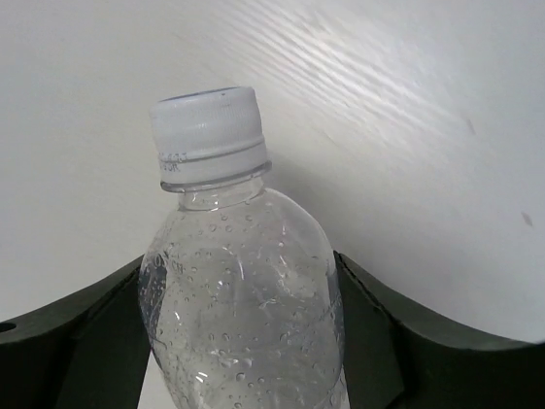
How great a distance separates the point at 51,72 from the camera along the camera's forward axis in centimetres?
22.9

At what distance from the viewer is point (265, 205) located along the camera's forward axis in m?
0.104

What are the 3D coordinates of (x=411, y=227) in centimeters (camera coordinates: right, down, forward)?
(7.1, 1.2, 19.7)

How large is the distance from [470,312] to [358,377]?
12.2 centimetres

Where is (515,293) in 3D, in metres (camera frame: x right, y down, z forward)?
(0.122, 0.045, 0.190)

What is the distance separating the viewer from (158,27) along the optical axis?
211 mm

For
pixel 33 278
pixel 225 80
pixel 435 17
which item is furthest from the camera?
pixel 33 278

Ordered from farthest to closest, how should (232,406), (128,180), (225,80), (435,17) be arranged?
1. (128,180)
2. (225,80)
3. (435,17)
4. (232,406)

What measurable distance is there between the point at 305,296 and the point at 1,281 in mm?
256

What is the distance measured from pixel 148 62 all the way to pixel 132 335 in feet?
0.533

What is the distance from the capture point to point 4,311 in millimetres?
261

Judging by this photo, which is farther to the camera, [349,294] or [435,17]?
[435,17]

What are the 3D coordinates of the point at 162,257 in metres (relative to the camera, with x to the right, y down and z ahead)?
(-0.029, 0.014, 0.101)

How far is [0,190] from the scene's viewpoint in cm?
24.8

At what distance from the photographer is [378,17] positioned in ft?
0.615

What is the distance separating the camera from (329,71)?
195mm

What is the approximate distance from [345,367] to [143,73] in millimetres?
186

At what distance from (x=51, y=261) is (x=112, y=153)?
87 mm

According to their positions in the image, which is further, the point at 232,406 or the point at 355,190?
the point at 355,190

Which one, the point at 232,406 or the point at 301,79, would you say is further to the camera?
the point at 301,79

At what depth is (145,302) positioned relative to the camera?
0.371ft

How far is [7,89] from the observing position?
237 mm

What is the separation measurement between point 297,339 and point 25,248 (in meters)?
0.231
